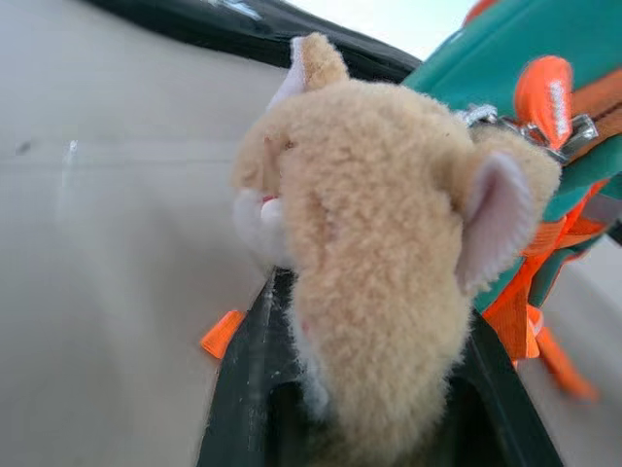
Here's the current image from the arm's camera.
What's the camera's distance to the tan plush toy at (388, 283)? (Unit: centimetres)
5.5 cm
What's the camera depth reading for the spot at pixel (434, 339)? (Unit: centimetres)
5.6 cm
